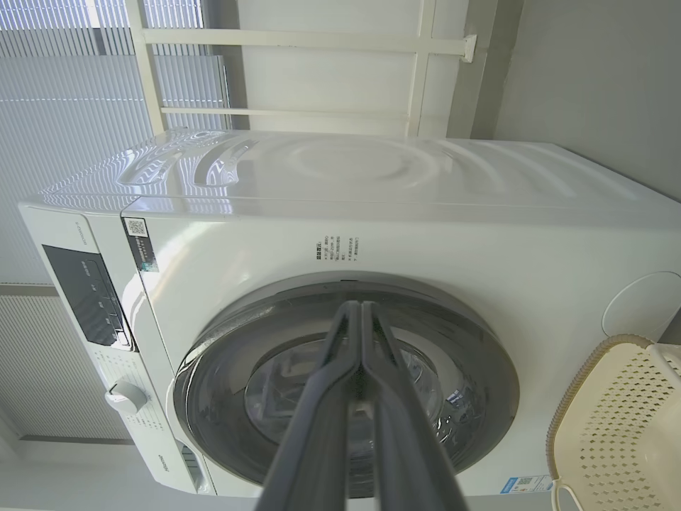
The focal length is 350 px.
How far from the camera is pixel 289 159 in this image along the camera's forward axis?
0.518 m

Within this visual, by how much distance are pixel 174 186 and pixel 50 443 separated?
2235mm

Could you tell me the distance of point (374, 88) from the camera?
1.030 metres

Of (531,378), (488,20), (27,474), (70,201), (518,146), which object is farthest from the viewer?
(27,474)

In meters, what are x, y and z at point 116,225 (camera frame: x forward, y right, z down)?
(0.365, -0.235, -0.032)

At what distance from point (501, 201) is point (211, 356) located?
0.388 meters

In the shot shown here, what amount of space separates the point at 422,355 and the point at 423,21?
2.991 feet

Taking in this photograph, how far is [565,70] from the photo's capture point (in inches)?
26.85

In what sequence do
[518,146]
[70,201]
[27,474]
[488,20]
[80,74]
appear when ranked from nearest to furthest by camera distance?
[70,201]
[518,146]
[488,20]
[80,74]
[27,474]

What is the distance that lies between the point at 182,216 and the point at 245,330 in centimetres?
13.9

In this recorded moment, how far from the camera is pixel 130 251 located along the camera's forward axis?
380 millimetres

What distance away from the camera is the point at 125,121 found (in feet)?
3.578

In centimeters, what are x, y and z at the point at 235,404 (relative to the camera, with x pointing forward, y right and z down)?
(48.5, -14.5, 20.8)

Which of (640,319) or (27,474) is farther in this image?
(27,474)

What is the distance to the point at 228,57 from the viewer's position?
38.95 inches

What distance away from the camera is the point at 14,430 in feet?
5.976

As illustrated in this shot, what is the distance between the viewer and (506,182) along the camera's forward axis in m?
0.466

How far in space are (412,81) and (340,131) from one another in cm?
25.7

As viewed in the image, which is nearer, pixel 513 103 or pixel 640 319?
pixel 640 319

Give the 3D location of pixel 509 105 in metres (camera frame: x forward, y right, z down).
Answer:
(0.883, 0.446, -0.395)

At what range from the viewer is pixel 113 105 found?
1066 mm

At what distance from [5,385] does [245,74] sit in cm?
190.0

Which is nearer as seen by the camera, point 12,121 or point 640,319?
point 640,319
